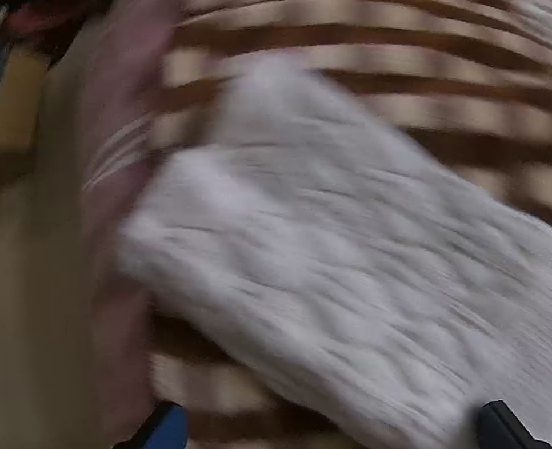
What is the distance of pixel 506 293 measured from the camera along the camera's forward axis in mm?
93

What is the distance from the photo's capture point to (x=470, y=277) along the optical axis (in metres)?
0.097

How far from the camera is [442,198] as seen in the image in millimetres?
105

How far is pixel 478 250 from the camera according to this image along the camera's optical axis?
0.099m

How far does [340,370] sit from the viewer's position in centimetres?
9.2

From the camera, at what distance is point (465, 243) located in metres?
0.101

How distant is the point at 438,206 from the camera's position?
105 millimetres

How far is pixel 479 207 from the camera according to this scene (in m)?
0.101

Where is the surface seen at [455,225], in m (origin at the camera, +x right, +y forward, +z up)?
(0.057, 0.103, 0.002)
